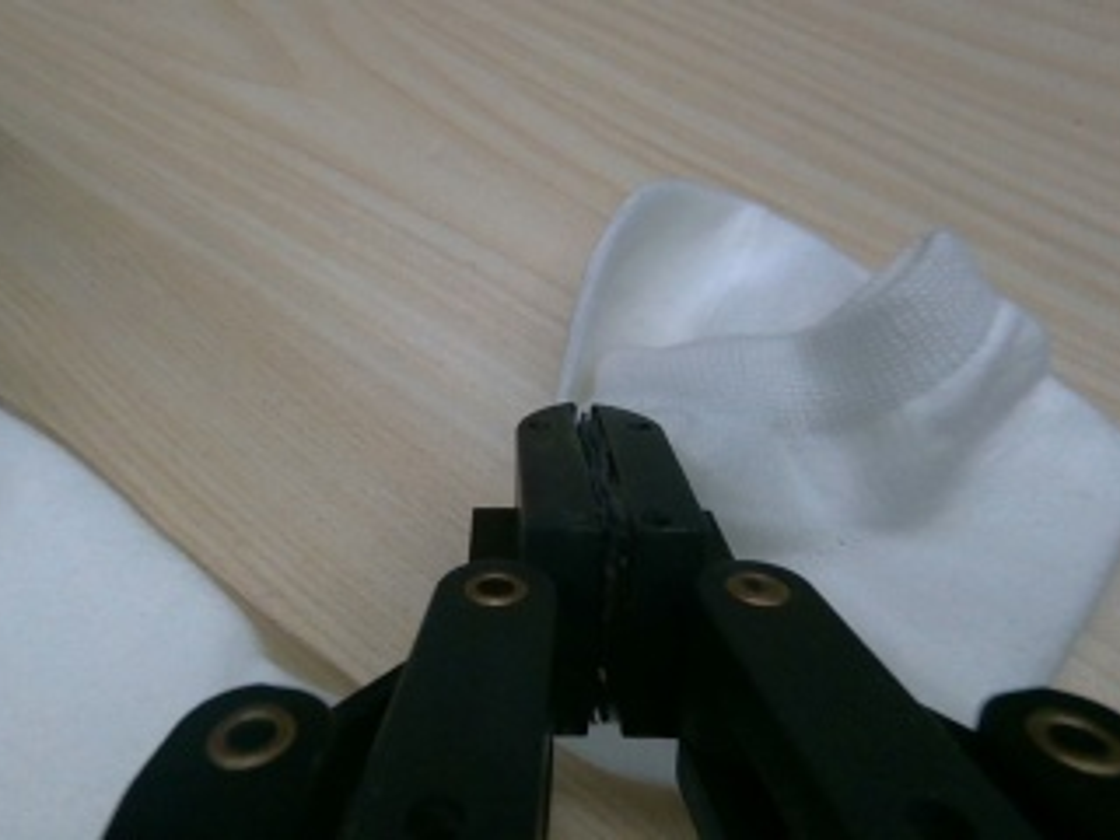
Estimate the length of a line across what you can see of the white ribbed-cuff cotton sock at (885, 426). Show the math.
True size: about 10.2 cm
Endpoints: (618, 217), (1097, 593)
Apparent size = sqrt((1097 - 618)^2 + (593 - 217)^2) = 609 px
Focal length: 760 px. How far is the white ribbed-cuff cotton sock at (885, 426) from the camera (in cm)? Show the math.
Distance = focal length * true size / apparent size = 760 * 10.2 / 609 = 12.7 cm
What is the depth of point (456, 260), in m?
0.156
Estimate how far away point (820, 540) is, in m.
0.106
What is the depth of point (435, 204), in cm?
16.3
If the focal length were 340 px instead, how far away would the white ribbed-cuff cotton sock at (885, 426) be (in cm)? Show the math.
Distance = focal length * true size / apparent size = 340 * 10.2 / 609 = 5.7 cm
